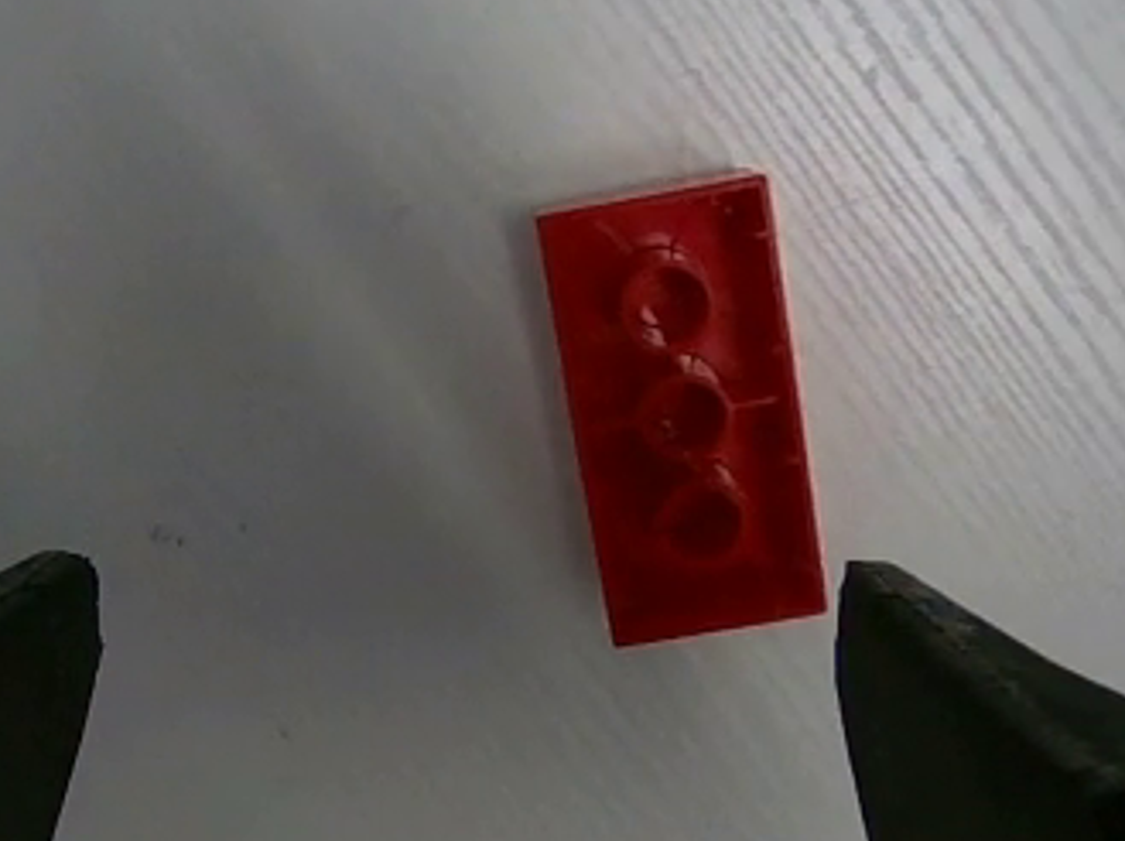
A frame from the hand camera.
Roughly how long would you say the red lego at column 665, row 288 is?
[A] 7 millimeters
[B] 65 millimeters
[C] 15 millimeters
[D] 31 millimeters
B
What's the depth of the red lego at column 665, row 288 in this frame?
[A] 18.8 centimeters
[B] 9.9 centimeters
A
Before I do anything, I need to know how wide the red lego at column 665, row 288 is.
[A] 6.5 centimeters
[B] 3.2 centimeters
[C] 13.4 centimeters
B
